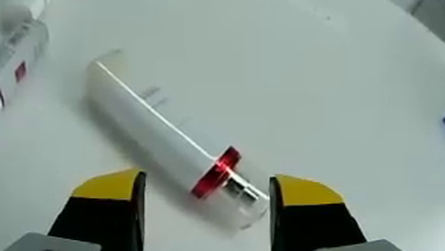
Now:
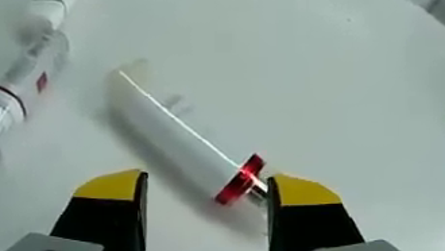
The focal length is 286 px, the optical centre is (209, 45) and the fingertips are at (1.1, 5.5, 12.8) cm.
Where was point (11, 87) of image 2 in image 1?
out of view
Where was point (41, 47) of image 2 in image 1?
[20, 36]
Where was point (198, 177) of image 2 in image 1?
[175, 169]
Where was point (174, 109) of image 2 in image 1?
[151, 101]
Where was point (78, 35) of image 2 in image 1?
[58, 25]
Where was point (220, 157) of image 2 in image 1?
[196, 149]
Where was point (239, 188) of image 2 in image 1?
[215, 180]
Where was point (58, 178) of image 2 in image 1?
[37, 169]
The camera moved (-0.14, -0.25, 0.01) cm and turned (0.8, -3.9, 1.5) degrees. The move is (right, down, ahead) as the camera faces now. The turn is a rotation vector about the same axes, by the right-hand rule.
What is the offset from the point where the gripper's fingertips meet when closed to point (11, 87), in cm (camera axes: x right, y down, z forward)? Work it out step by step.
Match in image 1: out of view, so can't triangulate
Depth by eye ≈ 17.5 cm
Right of the camera ≈ -14.8 cm
Down from the camera ≈ 3.1 cm
From the fingertips = (right, down, depth) − fingertips = (-14.8, 3.1, 17.5) − (1.1, 5.5, 12.8) = (-15.9, -2.4, 4.7) cm
Would closing now pinch that exact spot? no
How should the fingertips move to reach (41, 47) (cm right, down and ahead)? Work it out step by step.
Match in image 1: (20, 36)
Lens distortion: too large to triangulate
Depth by eye ≈ 21.2 cm
Right of the camera ≈ -14.3 cm
Down from the camera ≈ 0.2 cm
From the fingertips = (right, down, depth) − fingertips = (-14.3, 0.2, 21.2) − (1.1, 5.5, 12.8) = (-15.4, -5.3, 8.4) cm
Would closing now pinch that exact spot? no
